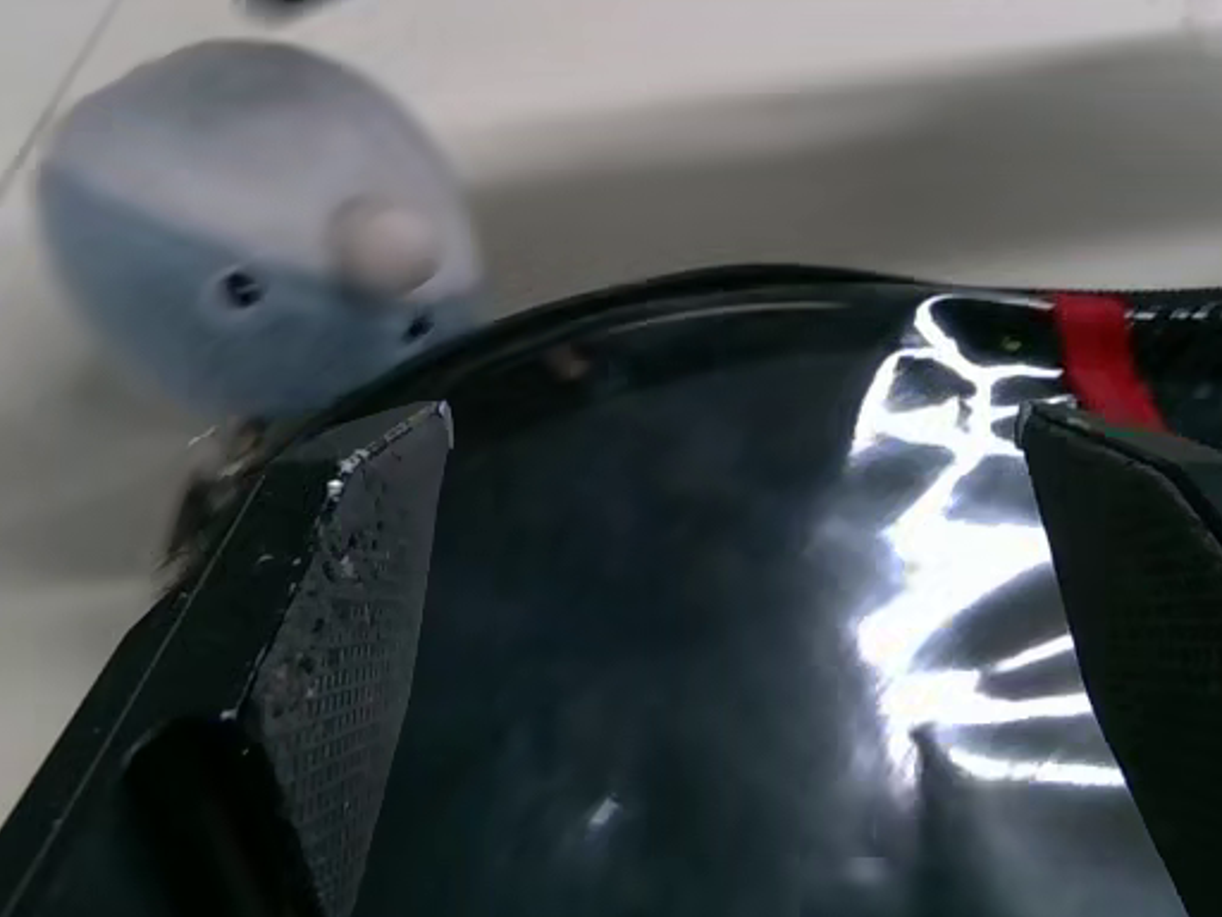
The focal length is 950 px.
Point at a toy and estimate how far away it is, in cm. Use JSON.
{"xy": [256, 228], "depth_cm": 14.6}
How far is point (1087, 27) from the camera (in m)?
0.268
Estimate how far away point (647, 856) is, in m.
0.117
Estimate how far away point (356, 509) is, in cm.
7.4
